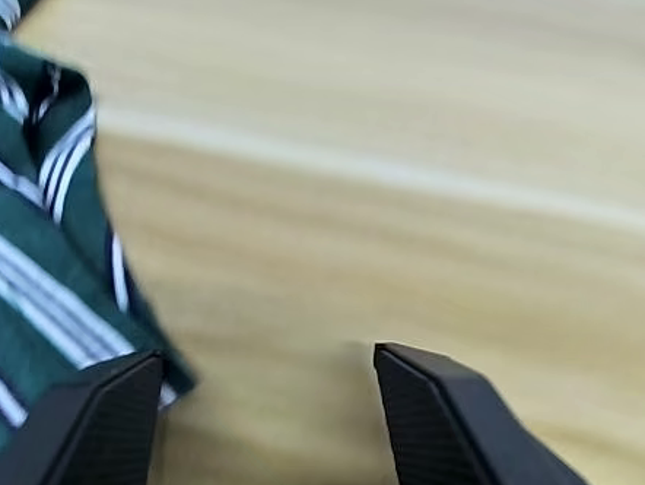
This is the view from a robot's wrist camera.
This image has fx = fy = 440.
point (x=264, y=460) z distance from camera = 0.097 m
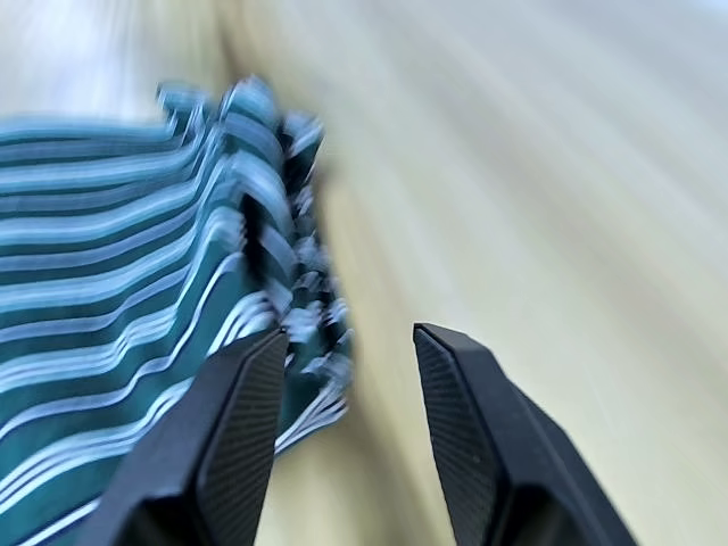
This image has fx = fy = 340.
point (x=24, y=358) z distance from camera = 0.151 m
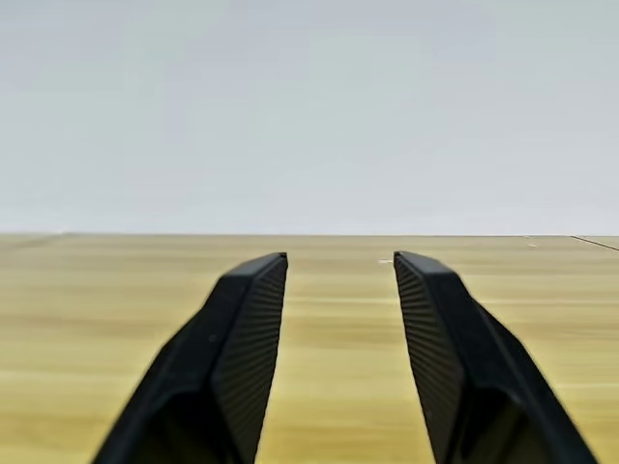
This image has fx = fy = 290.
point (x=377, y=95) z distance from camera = 0.543 m
